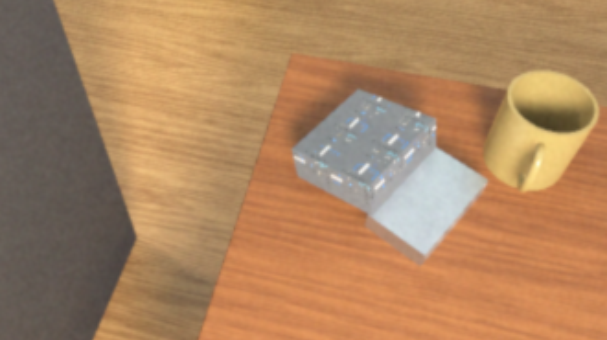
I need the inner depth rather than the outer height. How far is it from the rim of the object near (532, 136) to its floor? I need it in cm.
10
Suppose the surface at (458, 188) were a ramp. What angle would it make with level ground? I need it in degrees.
0
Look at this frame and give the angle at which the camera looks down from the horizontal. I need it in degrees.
55
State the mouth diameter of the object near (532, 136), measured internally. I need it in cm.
8
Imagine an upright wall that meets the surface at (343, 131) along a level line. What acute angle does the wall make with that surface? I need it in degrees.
75
